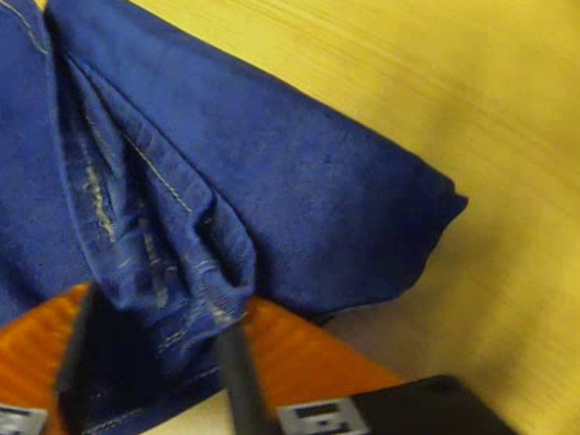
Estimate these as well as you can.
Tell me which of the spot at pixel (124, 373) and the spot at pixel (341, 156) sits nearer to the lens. the spot at pixel (124, 373)
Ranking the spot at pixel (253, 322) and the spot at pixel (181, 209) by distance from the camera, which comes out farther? the spot at pixel (181, 209)
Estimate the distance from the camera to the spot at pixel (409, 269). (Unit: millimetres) 152 mm
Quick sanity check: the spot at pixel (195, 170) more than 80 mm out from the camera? yep
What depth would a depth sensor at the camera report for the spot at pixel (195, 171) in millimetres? 165 mm
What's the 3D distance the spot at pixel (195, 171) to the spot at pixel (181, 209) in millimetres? 17 mm
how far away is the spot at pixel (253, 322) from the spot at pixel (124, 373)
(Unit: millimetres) 52 mm
